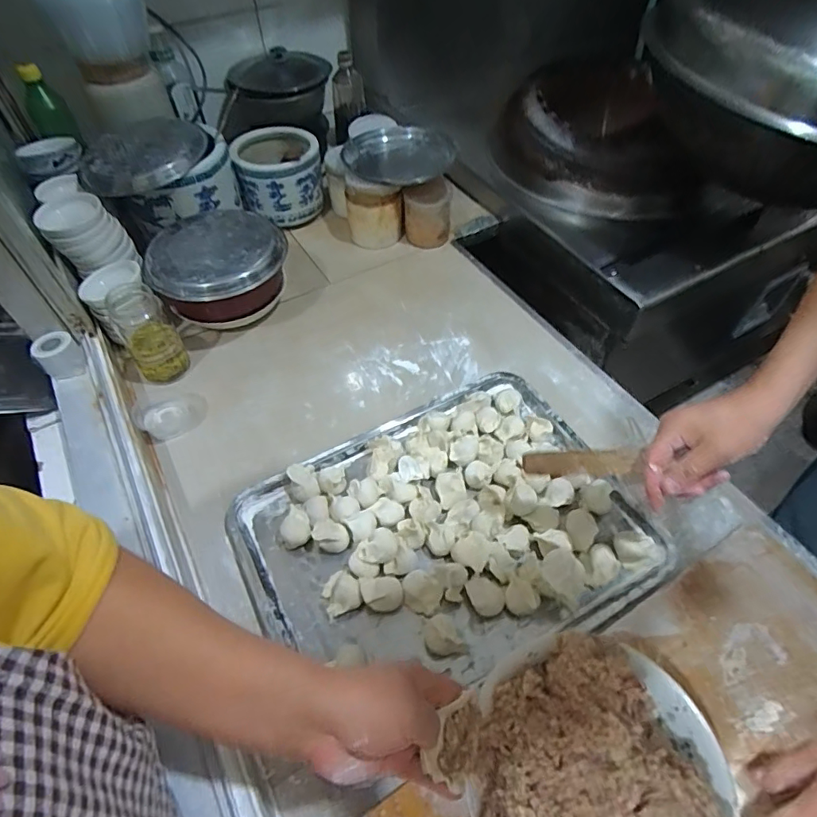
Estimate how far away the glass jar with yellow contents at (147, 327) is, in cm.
70.0
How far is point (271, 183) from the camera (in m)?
0.88
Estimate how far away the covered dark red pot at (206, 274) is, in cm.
77.0
